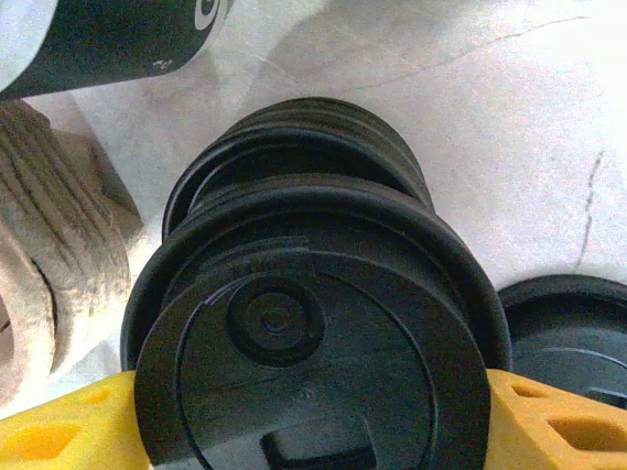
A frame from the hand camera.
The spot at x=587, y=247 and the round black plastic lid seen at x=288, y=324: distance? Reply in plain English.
Best guess: 13.1 cm.
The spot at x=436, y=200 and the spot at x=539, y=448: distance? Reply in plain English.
Best guess: 11.0 cm.
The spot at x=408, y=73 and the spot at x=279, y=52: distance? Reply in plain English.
Best guess: 4.8 cm.
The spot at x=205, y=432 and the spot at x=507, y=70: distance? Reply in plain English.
Best guess: 14.1 cm.
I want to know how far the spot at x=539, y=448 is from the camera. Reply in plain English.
6.5 cm or so.
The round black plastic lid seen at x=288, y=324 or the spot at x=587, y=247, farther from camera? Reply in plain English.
The spot at x=587, y=247 sits farther back.
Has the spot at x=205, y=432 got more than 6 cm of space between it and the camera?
yes
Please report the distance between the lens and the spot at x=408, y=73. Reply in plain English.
Looks like 15.3 cm.
